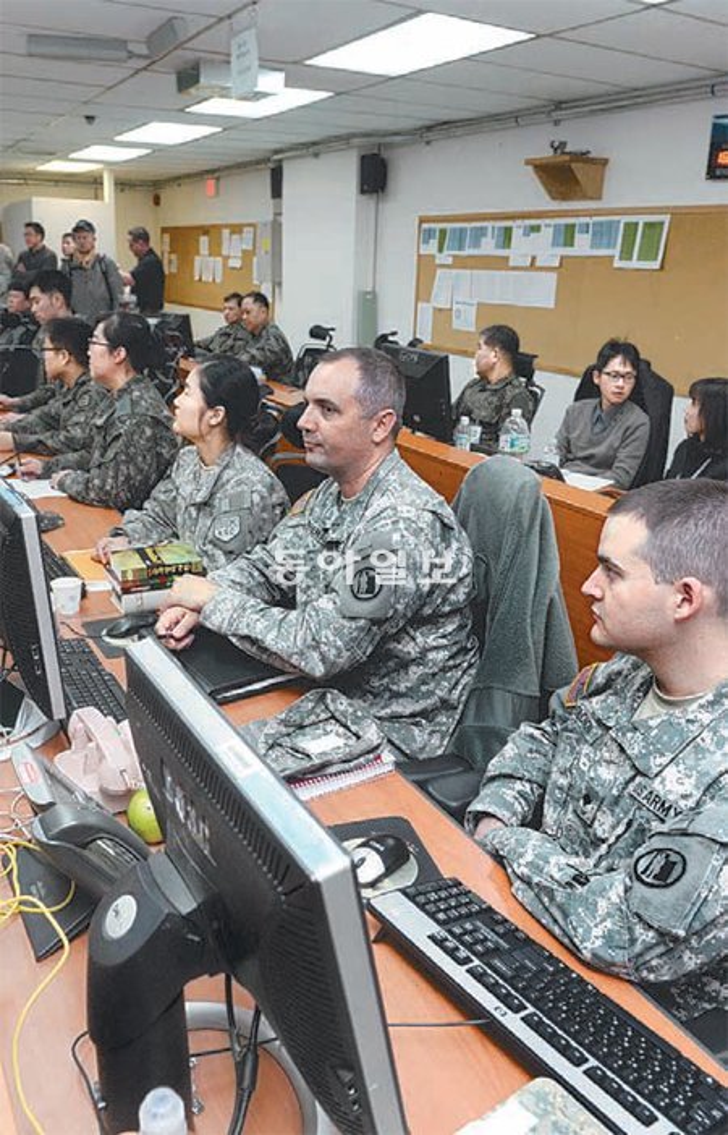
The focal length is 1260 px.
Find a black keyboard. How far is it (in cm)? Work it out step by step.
Pixel: (89, 680)
Edge pixels: (59, 640), (118, 719)
Apparent span = √((118 - 59)² + (719 - 640)²) = 99 px
True span ≈ 20.2 cm
Depth = focal length × true span / apparent span = 1260 × 20.2 / 99 = 257.1 cm
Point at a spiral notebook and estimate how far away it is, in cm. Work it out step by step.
Pixel: (342, 777)
Edge pixels: (293, 790), (393, 761)
Apparent span = √((393 - 293)² + (790 - 761)²) = 104 px
True span ≈ 19.0 cm
Depth = focal length × true span / apparent span = 1260 × 19.0 / 104 = 230.2 cm
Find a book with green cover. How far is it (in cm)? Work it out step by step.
Pixel: (152, 565)
Edge pixels: (109, 572), (201, 559)
Apparent span = √((201 - 109)² + (572 - 559)²) = 93 px
True span ≈ 21.8 cm
Depth = focal length × true span / apparent span = 1260 × 21.8 / 93 = 295.4 cm
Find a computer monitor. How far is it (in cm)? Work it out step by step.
Pixel: (424, 389)
Edge pixels: (408, 347), (444, 441)
Apparent span = √((444 - 408)² + (441 - 347)²) = 101 px
True span ≈ 35.5 cm
Depth = focal length × true span / apparent span = 1260 × 35.5 / 101 = 442.9 cm
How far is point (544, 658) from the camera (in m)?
2.689
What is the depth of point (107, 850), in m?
1.907
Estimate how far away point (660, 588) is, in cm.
205.3
